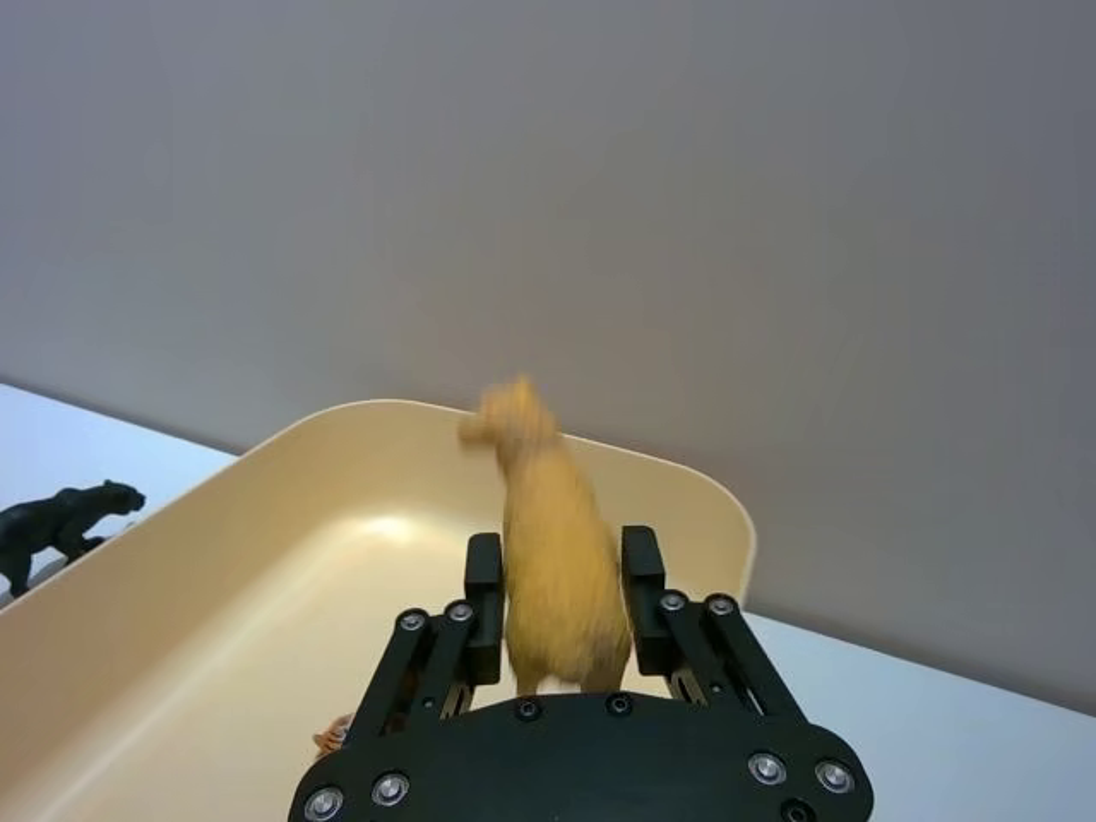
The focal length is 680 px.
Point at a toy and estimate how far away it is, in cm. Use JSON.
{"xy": [569, 634], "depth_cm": 15.1}
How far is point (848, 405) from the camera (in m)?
0.280
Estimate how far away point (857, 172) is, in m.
0.238
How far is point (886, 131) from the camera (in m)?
0.228
